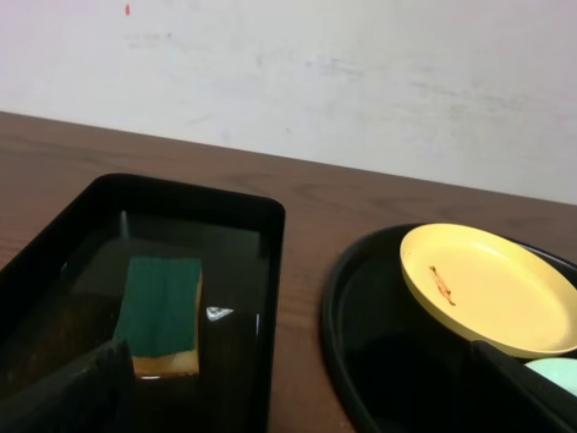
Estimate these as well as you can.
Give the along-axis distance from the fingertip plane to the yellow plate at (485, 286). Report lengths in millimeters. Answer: 266
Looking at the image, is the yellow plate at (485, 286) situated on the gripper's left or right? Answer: right
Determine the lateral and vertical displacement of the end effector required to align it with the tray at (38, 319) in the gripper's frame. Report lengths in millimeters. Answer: 184 left; 114 down
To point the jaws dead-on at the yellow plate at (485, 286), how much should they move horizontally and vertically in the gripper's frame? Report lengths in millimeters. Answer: 194 right; 168 down
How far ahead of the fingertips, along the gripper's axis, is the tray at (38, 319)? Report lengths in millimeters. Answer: 149
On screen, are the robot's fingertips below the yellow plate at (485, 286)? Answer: yes
